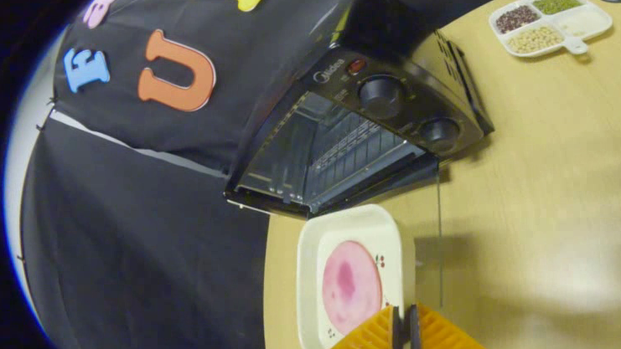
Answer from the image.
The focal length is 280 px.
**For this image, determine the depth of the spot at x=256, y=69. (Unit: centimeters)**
The camera sees the spot at x=256, y=69 at a depth of 69 cm.

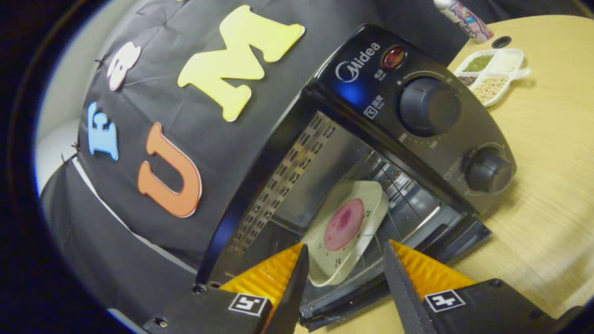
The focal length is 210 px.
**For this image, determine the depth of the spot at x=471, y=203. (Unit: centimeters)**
The camera sees the spot at x=471, y=203 at a depth of 12 cm.

